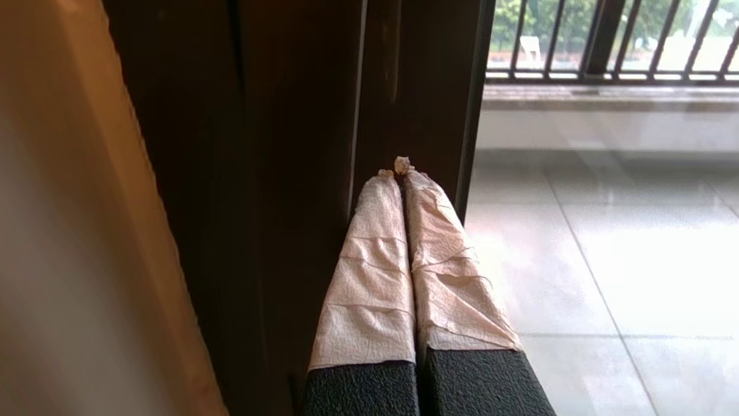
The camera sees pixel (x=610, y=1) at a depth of 5.7 feet.
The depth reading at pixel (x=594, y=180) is 6.1 feet.
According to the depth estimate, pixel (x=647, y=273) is 5.0 feet from the camera.
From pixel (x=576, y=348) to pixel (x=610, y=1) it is 3.9 feet.
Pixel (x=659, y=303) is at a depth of 4.7 feet.
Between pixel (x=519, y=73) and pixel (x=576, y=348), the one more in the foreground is pixel (x=576, y=348).
